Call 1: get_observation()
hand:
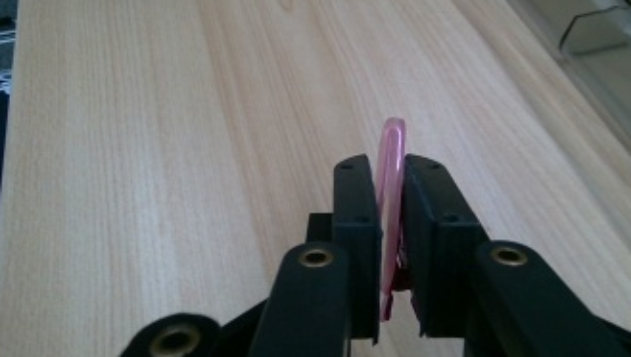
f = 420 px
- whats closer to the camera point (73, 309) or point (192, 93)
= point (73, 309)
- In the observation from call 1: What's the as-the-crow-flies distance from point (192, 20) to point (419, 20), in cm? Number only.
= 11.1
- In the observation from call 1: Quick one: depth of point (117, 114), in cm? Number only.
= 17.8
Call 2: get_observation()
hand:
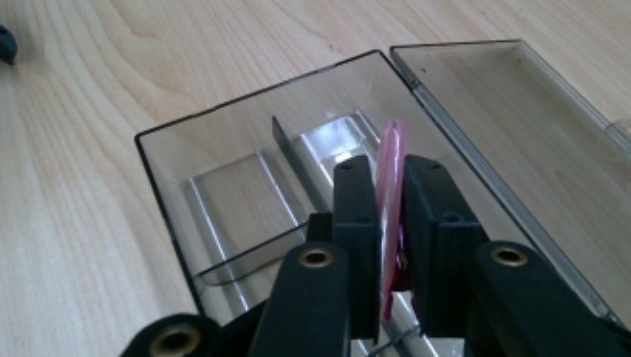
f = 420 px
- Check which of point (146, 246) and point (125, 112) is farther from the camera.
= point (125, 112)
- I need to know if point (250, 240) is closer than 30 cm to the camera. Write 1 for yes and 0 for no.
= 1
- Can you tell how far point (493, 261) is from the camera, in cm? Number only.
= 6.6
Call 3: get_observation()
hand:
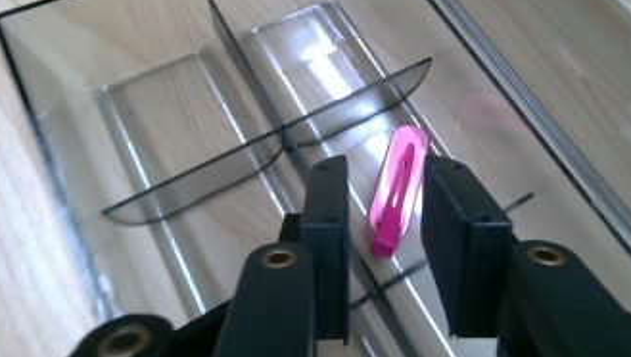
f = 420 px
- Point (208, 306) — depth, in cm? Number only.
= 14.4
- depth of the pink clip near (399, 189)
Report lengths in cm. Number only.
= 14.8
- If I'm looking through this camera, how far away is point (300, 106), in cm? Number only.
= 16.8
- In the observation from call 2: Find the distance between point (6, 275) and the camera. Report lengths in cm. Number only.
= 20.0
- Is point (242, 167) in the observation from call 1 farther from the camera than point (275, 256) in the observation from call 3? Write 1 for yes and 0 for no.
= 1
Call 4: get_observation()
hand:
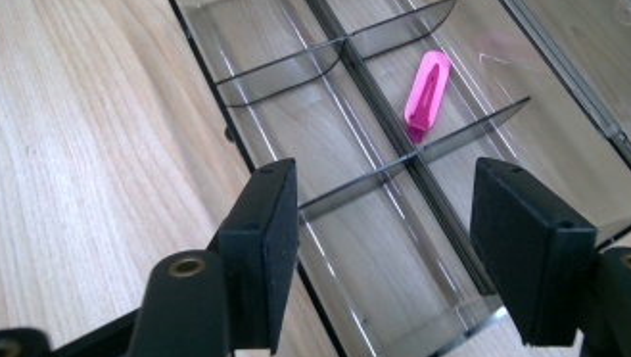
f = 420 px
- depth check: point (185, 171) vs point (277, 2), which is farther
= point (277, 2)
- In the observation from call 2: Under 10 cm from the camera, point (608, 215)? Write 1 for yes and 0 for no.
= 0
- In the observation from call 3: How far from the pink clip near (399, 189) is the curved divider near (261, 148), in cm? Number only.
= 5.1
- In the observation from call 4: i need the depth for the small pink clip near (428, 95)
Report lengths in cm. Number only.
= 19.1
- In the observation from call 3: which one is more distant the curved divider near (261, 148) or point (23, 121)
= point (23, 121)
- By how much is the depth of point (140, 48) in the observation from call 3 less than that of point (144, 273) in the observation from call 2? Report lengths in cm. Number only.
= 3.7
